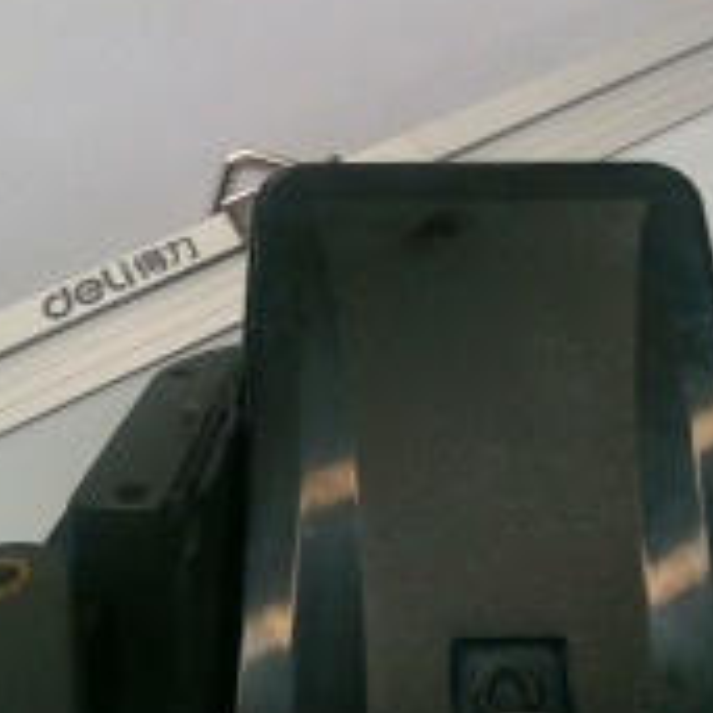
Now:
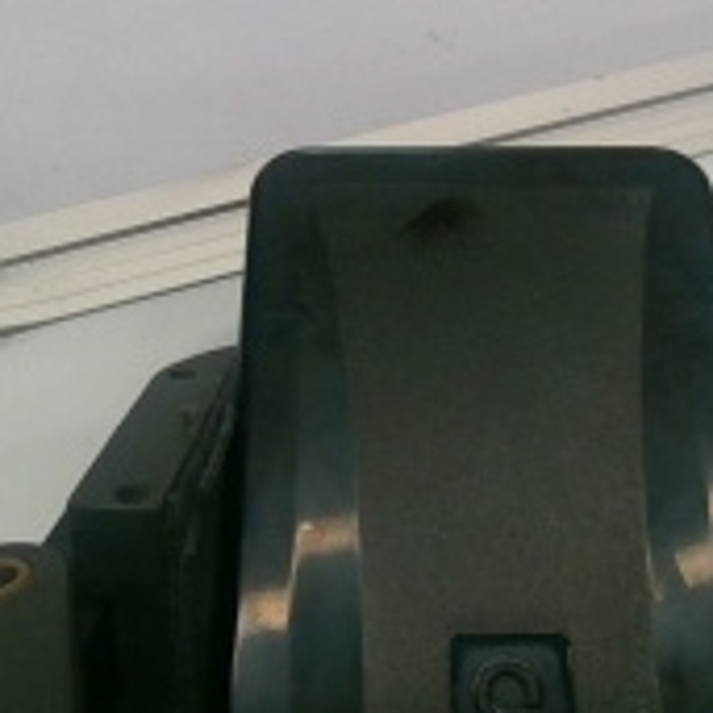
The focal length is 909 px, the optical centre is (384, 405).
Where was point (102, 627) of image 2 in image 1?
on the gripper
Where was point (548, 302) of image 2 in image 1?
moved
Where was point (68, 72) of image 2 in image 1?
out of view
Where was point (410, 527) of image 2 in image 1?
moved
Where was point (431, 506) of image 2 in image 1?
moved
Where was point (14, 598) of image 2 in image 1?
on the gripper
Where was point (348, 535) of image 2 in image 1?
moved
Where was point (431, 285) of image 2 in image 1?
moved
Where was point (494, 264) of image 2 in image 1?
moved
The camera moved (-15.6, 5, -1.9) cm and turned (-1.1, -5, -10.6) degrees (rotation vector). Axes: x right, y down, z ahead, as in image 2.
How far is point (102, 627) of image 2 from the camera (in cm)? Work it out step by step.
Match in image 1: it moves with the camera, so can't triangulate
Depth ≈ 6.8 cm
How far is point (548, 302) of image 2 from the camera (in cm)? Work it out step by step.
Match in image 1: it moved, so can't triangulate
Depth ≈ 8.9 cm
